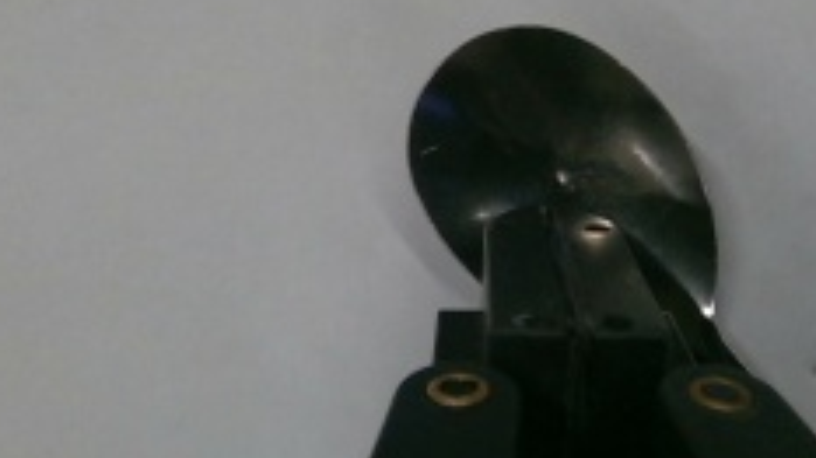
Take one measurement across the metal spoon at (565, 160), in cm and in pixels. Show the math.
Real size ≈ 3.8 cm
Endpoints: (412, 134), (698, 183)
Size in pixels = √((698 − 412)² + (183 − 134)²) = 290 px
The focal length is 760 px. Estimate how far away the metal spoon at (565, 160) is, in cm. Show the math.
Distance = focal length × real size / size in pixels = 760 × 3.8 / 290 = 10.0 cm
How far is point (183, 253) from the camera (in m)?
0.120
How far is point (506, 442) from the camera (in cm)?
6.3
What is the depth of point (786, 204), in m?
0.111
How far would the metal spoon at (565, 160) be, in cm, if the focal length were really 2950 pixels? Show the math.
Distance = focal length × real size / size in pixels = 2950 × 3.8 / 290 = 38.7 cm
